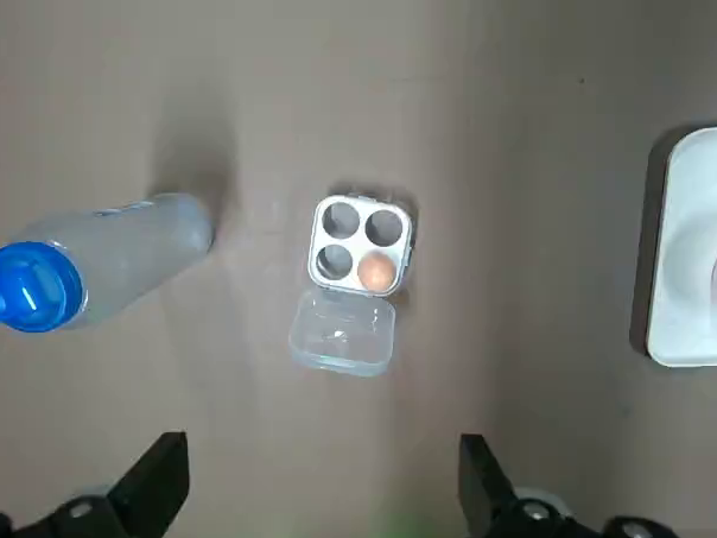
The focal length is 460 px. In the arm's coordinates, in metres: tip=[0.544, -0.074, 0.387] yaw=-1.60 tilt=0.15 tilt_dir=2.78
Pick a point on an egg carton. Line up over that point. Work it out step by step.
Egg carton: at (353, 226)
Going straight down, the gripper lands at: (365, 250)
Error right in the picture ≈ -0.015 m
Error up in the picture ≈ 0.025 m
Picture right, in the arm's axes = (cos(yaw), sin(yaw)) = (cos(-1.60), sin(-1.60)) = (-0.029, -1.000)
Picture up, in the arm's axes = (-sin(yaw), cos(yaw)) = (1.000, -0.029)
Move = error right × picture right + error up × picture up = -0.015 × (-0.029, -1.000) + 0.025 × (1.000, -0.029) = (0.025, 0.014) m
New position = tip + move = (0.544, -0.074) + (0.025, 0.014) = (0.569, -0.060) m
Length of the move = √(0.025² + 0.014²) = 0.029 m
Lined up already (within 0.02 m)? 0.029 ≥ 0.02, so no
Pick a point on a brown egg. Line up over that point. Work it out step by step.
Brown egg: at (376, 270)
Going straight down, the gripper lands at: (365, 250)
Error right in the picture ≈ 0.012 m
Error up in the picture ≈ -0.017 m
Picture right, in the arm's axes = (cos(yaw), sin(yaw)) = (cos(-1.60), sin(-1.60)) = (-0.029, -1.000)
Picture up, in the arm's axes = (-sin(yaw), cos(yaw)) = (1.000, -0.029)
Move = error right × picture right + error up × picture up = 0.012 × (-0.029, -1.000) + (-0.017) × (1.000, -0.029) = (-0.017, -0.012) m
New position = tip + move = (0.544, -0.074) + (-0.017, -0.012) = (0.527, -0.086) m
Length of the move = √((-0.017)² + (-0.012)²) = 0.021 m
Lined up already (within 0.02 m)? 0.021 ≥ 0.02, so no
